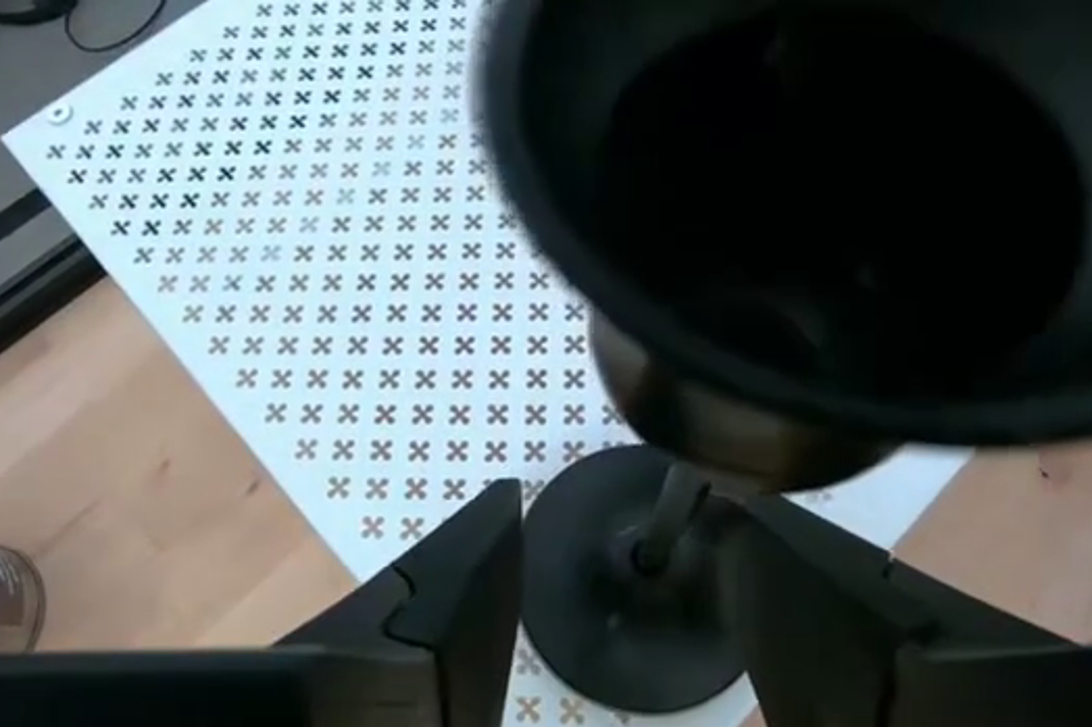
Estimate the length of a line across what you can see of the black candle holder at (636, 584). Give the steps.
Physical span ~ 6.6 cm
Edge pixels: (628, 446), (635, 711)
Span in pixels = sqrt((635 - 628)**2 + (711 - 446)**2) = 265 px
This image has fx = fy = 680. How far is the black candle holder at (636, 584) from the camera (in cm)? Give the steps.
Depth = focal length * physical span / span in pixels = 680 * 6.6 / 265 = 16.9 cm
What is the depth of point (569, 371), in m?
0.206
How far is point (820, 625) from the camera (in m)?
0.071
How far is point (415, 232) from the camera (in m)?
0.227
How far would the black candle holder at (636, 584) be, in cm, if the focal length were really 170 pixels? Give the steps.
Depth = focal length * physical span / span in pixels = 170 * 6.6 / 265 = 4.2 cm
